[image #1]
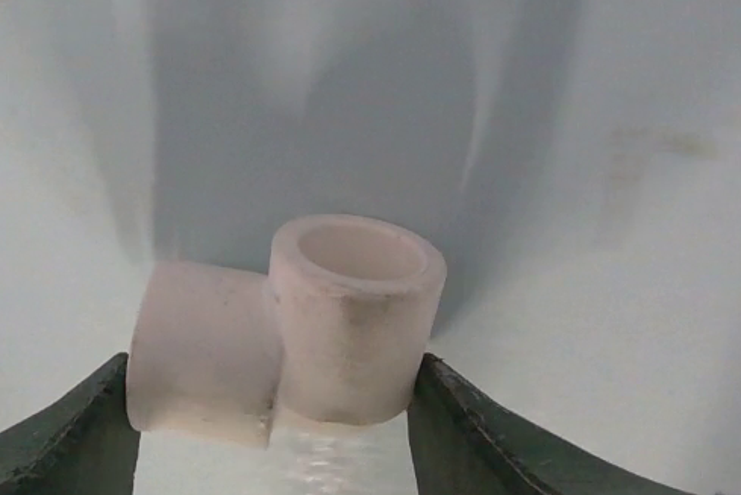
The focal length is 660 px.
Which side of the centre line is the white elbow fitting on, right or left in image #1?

left

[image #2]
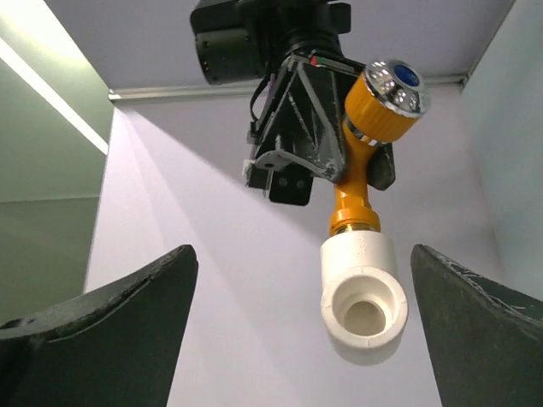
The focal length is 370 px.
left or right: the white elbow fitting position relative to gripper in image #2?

right

